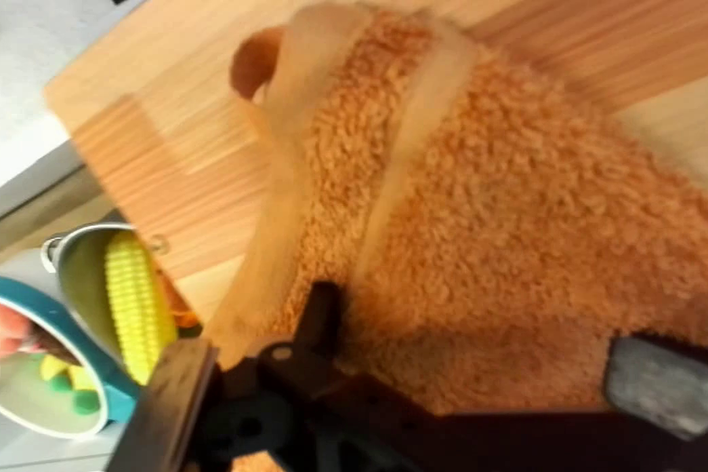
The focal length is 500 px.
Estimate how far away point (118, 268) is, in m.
0.28
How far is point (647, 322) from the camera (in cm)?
11.7
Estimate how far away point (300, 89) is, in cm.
12.8
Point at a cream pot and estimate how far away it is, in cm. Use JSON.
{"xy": [35, 402], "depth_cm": 35.5}
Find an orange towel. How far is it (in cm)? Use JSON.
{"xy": [499, 224], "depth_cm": 12.0}
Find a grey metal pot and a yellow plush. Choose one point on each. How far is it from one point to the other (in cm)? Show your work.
Grey metal pot: pixel (82, 271), depth ≈ 27.9 cm
Yellow plush: pixel (135, 299), depth ≈ 28.1 cm
Difference across the image ≈ 3.2 cm
Depth difference = 28.1 - 27.9 = 0.2 cm
Distance = sqrt(difference across the image^2 + depth difference^2) = sqrt(3.2^2 + 0.2^2) = 3.2 cm
